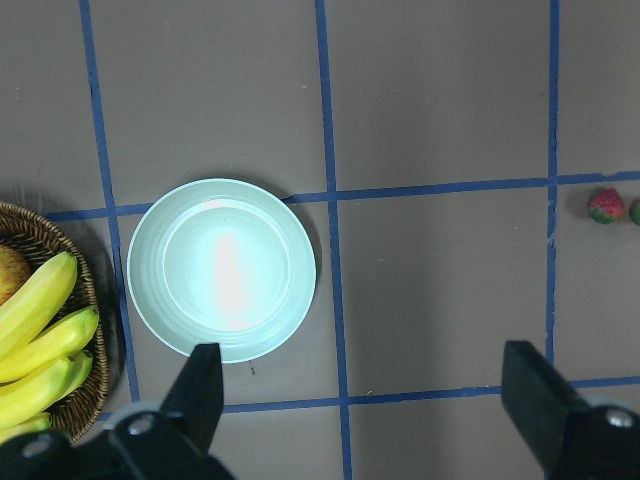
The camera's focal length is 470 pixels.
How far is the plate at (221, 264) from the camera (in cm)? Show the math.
True span: about 19.5 cm
Edge pixels: (129, 251), (314, 287)
Span in pixels = sqrt((314 - 129)^2 + (287 - 251)^2) = 188 px
Distance from the camera = focal length * true span / span in pixels = 470 * 19.5 / 188 = 48.8 cm
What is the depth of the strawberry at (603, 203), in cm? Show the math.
True span: about 3.4 cm
Edge pixels: (598, 192), (612, 221)
Span in pixels = sqrt((612 - 598)^2 + (221 - 192)^2) = 32 px
Distance from the camera = focal length * true span / span in pixels = 470 * 3.4 / 32 = 49.9 cm
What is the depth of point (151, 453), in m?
0.09
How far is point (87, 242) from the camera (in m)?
0.51
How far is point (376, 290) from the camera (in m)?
0.52
